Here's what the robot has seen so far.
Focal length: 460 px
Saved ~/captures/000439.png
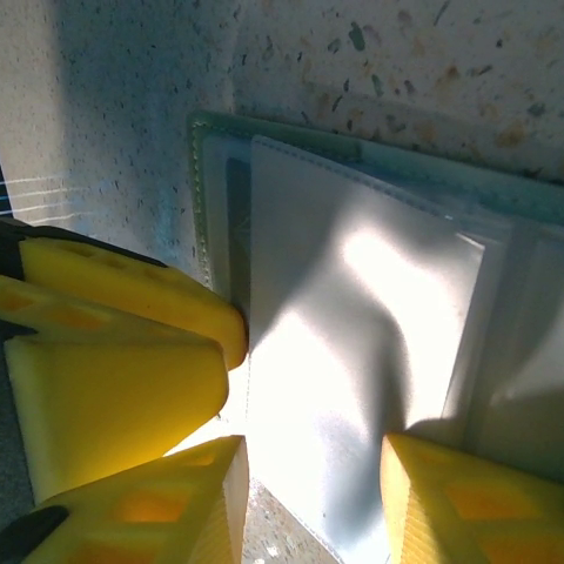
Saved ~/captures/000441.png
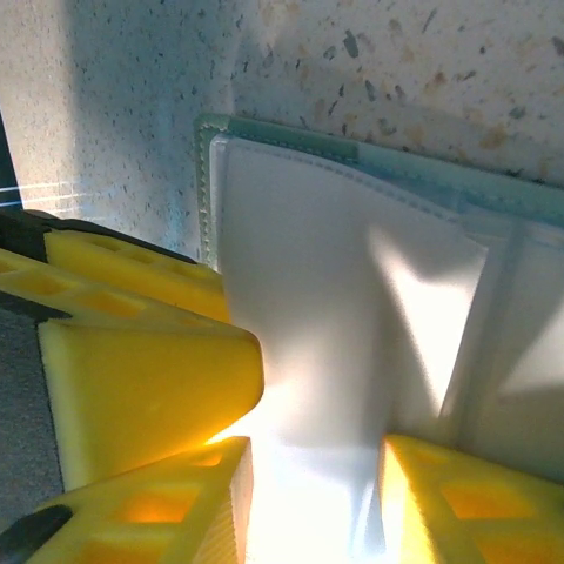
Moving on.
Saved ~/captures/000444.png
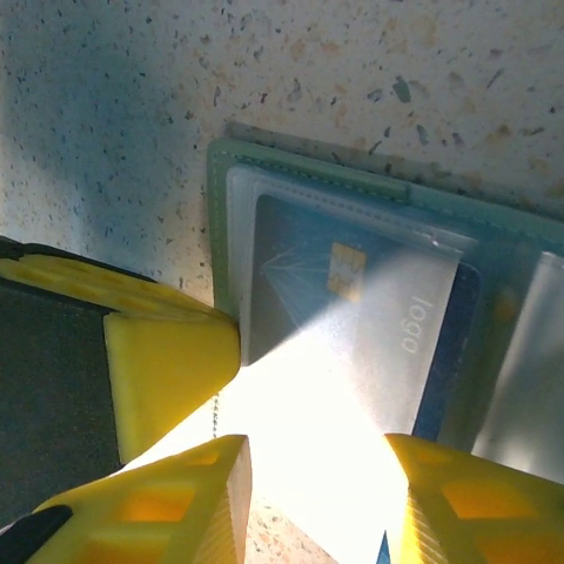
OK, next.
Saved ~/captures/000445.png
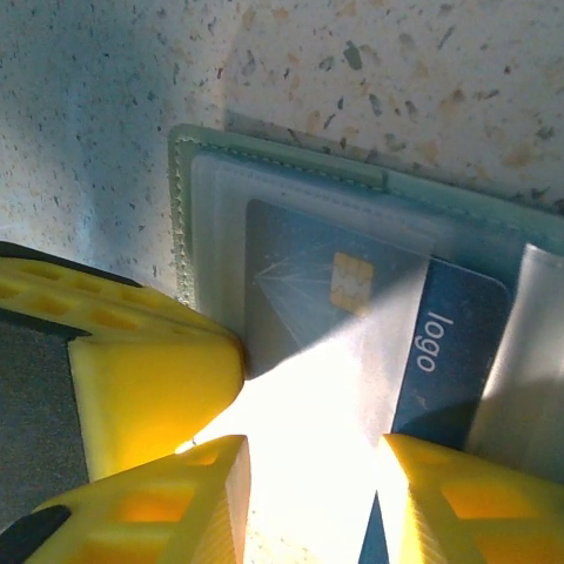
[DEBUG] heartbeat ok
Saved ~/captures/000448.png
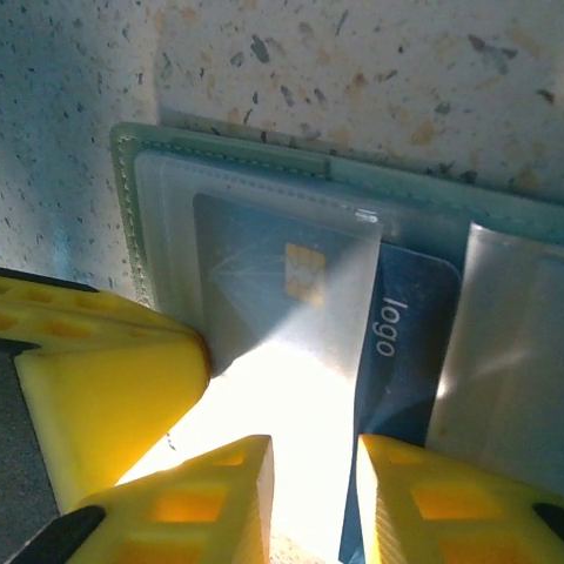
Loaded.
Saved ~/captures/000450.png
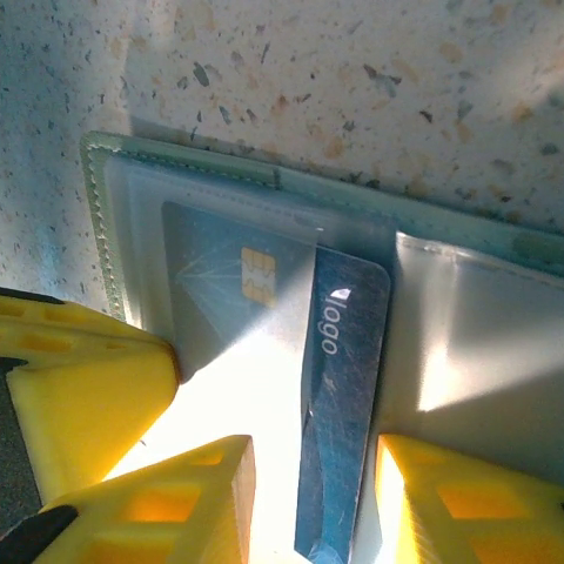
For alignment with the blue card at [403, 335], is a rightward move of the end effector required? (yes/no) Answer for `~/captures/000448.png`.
Yes.
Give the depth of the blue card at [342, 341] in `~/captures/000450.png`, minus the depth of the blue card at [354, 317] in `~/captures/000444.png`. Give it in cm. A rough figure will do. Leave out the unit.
-2
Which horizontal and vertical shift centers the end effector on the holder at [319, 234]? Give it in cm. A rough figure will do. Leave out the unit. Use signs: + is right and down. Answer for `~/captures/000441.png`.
(0, -4)
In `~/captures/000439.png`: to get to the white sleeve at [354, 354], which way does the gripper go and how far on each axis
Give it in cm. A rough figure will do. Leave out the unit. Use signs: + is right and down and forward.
(1, -2, 1)
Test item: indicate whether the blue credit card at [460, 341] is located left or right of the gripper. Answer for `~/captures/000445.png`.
right
